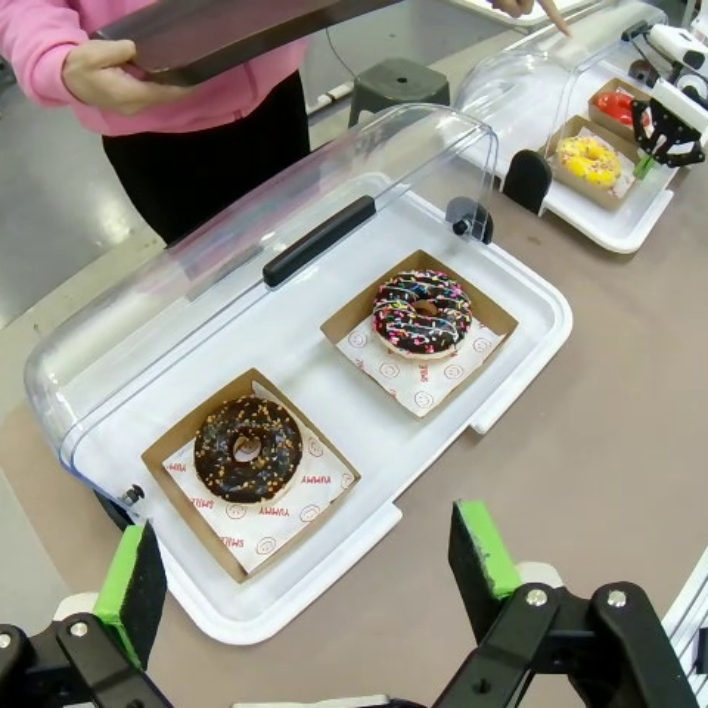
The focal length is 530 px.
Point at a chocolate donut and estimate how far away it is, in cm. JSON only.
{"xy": [255, 480], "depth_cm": 42.5}
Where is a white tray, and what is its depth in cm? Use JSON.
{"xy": [269, 332], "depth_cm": 52.7}
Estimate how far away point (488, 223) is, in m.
0.505
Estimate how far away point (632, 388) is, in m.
0.465
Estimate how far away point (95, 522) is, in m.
0.448
